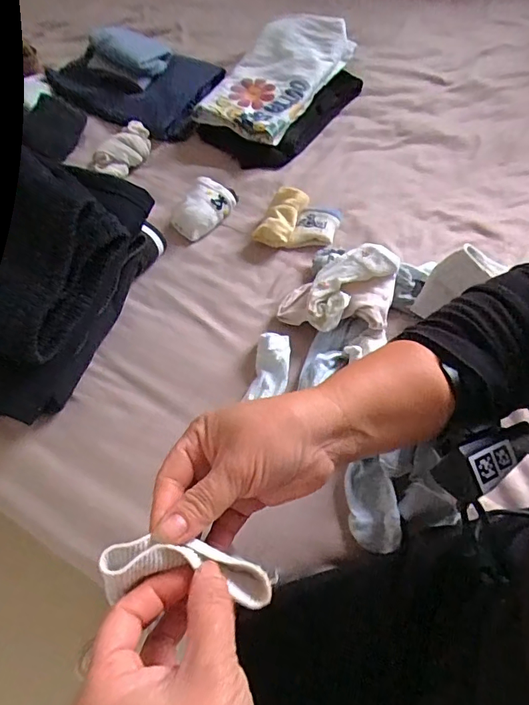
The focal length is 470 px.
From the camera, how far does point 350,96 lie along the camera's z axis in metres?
0.702

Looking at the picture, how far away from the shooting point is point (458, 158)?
0.664m

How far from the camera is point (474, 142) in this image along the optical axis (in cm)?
66.9

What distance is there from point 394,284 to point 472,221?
181mm

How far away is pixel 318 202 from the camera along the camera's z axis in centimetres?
62.5

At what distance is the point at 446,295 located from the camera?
539mm

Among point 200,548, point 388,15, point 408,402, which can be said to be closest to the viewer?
point 200,548

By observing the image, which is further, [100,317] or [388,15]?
[388,15]

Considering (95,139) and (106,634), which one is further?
(95,139)

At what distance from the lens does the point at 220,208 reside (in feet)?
2.034

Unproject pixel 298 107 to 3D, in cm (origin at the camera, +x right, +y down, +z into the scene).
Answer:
(4.6, -33.8, 64.4)

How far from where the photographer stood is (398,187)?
2.115 ft

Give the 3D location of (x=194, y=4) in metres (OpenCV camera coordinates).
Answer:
(-0.113, -0.564, 0.756)

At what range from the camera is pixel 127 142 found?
25.76 inches

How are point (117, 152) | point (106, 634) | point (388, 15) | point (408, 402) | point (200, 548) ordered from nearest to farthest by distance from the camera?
point (106, 634)
point (200, 548)
point (408, 402)
point (117, 152)
point (388, 15)

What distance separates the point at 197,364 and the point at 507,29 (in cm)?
69.7

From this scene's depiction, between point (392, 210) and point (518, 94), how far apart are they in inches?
11.42

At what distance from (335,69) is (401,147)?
0.152 meters

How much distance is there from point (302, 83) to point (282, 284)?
0.993ft

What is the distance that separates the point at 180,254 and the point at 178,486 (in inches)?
16.39

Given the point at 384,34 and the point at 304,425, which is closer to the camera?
the point at 304,425

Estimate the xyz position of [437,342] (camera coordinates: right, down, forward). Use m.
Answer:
(0.112, -0.007, 0.302)

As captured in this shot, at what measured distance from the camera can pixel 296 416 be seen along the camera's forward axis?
0.261 m
